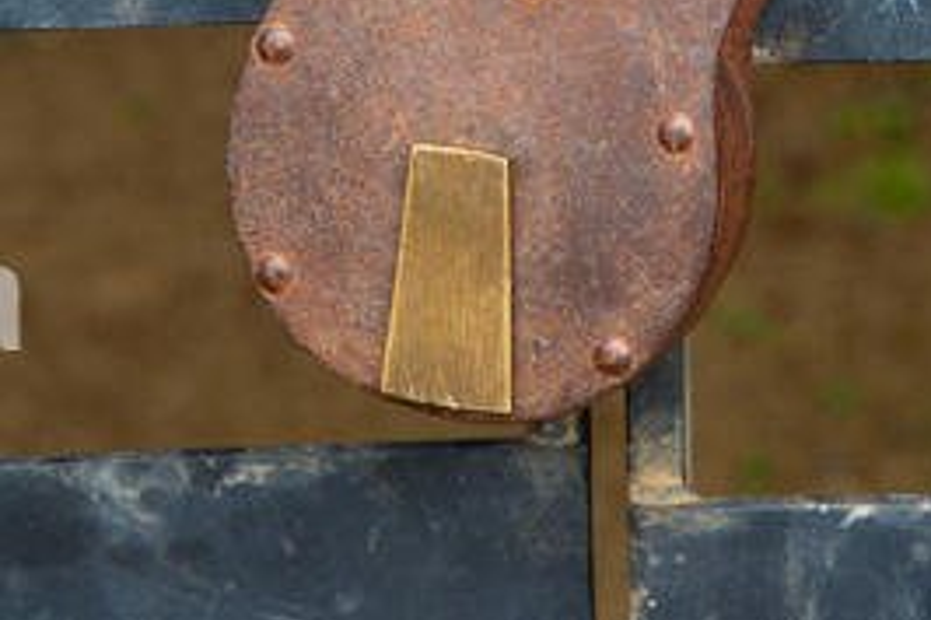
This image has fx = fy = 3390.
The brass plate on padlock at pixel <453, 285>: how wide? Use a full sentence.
The true width of the brass plate on padlock at pixel <453, 285> is 2.0 centimetres.
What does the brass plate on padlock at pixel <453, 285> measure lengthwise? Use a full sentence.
The estimated length of the brass plate on padlock at pixel <453, 285> is 4.5 centimetres.
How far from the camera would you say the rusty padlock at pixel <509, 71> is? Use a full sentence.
The camera is separated from the rusty padlock at pixel <509, 71> by 59.6 centimetres.
